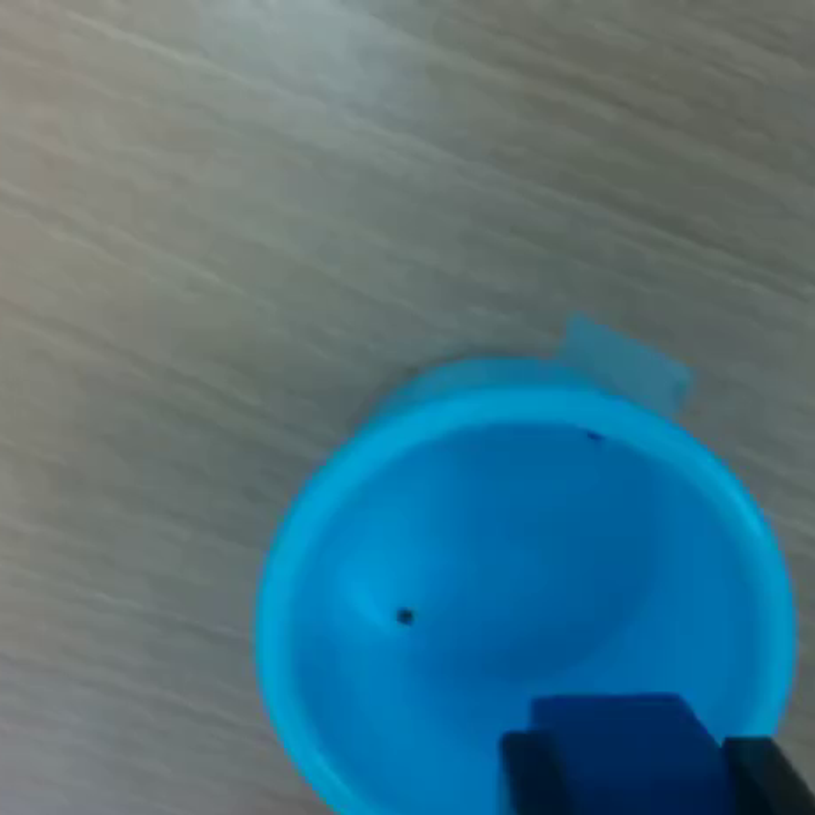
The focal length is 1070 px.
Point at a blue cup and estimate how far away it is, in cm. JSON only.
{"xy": [521, 537], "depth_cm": 26.6}
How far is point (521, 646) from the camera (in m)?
0.270
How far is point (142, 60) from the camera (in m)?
0.245
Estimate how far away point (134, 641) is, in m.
0.282
